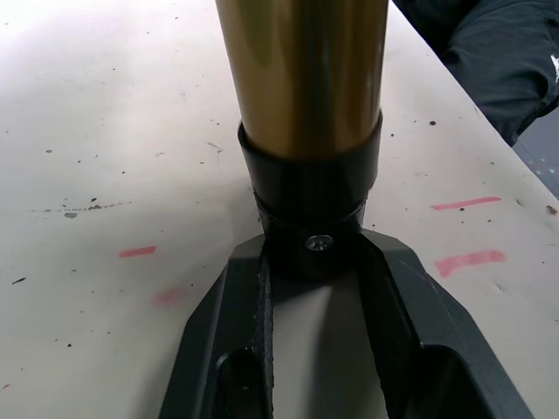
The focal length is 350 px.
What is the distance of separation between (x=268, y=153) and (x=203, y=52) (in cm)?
14.0

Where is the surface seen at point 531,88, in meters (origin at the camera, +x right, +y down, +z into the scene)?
(0.327, -0.157, 0.439)

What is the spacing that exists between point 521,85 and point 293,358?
508 mm

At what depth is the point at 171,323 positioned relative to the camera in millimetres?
94

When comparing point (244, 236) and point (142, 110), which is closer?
point (244, 236)

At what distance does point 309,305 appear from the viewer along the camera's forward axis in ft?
0.31

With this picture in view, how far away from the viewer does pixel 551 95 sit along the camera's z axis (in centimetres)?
45.2

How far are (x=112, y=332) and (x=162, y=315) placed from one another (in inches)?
0.54

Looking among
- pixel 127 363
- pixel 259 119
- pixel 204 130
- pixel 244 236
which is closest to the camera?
pixel 259 119

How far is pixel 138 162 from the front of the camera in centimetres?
13.3

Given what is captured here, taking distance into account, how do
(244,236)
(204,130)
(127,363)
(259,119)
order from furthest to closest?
1. (204,130)
2. (244,236)
3. (127,363)
4. (259,119)

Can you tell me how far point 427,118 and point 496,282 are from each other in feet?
0.24

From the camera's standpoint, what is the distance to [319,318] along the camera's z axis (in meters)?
0.09

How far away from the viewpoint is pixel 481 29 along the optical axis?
47.9 centimetres

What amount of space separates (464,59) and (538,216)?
0.45 metres

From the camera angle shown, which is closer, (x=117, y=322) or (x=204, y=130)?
(x=117, y=322)

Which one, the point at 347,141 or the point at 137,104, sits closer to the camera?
the point at 347,141

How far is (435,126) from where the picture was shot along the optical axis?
13.8cm

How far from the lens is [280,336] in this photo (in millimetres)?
90

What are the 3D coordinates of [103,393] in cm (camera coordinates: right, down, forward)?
(-4.3, 4.5, 8.5)

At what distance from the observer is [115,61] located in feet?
0.59

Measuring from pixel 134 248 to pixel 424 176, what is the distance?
0.10 meters

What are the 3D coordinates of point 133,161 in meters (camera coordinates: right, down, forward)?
(-0.056, -0.019, 0.134)
